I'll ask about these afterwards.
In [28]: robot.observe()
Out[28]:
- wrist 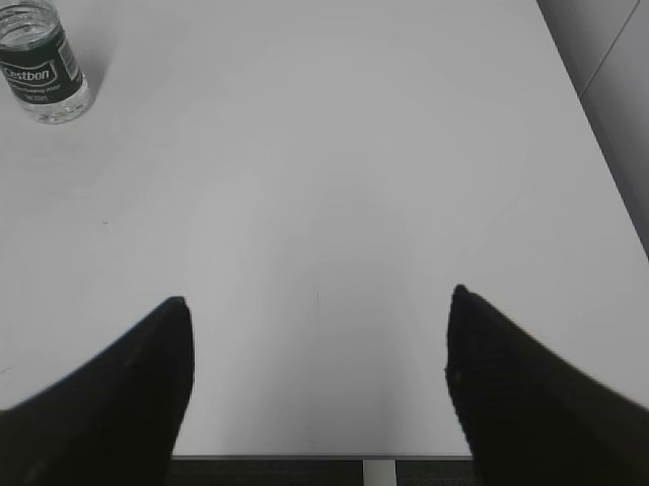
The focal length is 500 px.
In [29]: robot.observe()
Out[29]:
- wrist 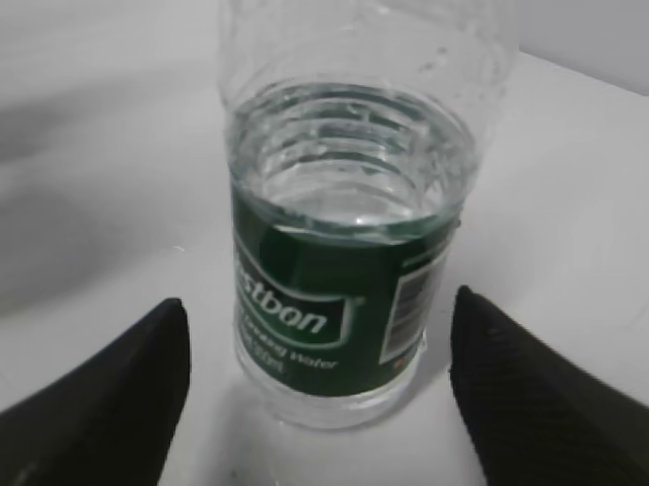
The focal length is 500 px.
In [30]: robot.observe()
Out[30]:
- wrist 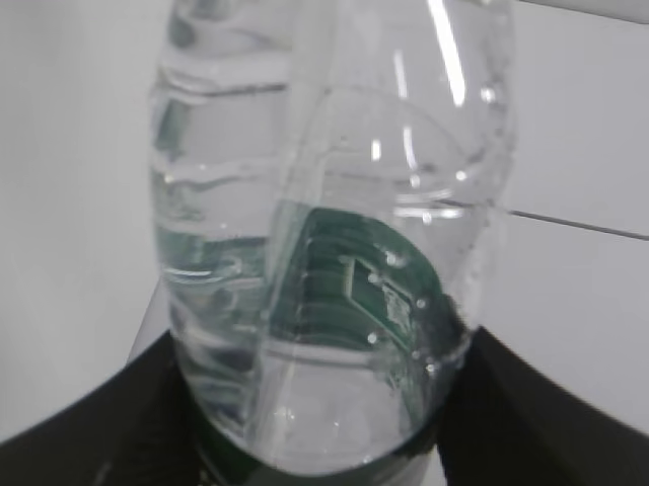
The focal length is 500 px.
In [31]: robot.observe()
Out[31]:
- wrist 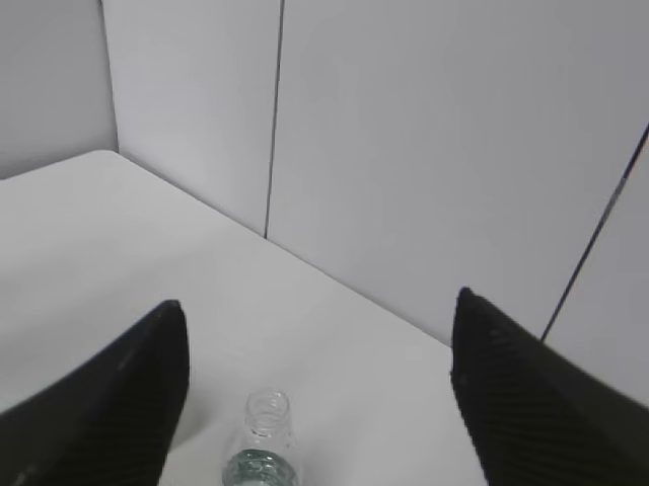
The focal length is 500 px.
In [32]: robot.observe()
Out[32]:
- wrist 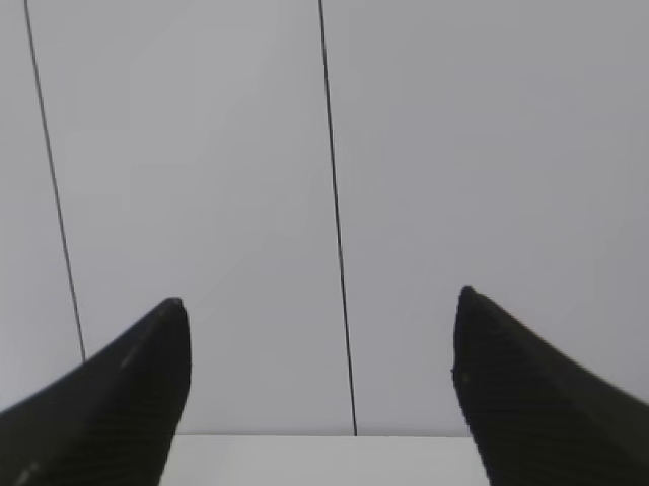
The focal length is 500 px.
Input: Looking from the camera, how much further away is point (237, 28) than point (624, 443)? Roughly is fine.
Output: 54 centimetres
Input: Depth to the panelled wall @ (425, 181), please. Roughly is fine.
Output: 62 centimetres
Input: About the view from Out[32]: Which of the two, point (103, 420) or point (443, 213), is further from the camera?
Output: Point (443, 213)
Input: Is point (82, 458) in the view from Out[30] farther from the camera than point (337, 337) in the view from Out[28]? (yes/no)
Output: No
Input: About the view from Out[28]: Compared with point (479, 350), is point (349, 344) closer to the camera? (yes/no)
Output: No
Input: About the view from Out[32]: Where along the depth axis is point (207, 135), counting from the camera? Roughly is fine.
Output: 64 centimetres
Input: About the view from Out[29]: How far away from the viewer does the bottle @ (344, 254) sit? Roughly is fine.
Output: 10 centimetres
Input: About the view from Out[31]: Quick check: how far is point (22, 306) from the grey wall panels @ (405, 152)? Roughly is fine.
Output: 50 centimetres
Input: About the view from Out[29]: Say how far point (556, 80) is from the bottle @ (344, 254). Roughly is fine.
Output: 33 centimetres
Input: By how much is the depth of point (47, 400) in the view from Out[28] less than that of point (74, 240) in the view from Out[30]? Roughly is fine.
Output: 22 centimetres
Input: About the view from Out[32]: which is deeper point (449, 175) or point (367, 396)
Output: Point (367, 396)
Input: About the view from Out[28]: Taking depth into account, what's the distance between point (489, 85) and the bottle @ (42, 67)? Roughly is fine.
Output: 40 centimetres
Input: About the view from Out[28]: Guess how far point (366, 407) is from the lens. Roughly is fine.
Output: 32 centimetres
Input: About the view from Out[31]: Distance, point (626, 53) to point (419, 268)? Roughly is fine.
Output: 32 centimetres
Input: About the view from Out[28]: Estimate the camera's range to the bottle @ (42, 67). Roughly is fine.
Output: 39 centimetres
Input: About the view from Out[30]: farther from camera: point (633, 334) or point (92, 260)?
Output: Point (633, 334)
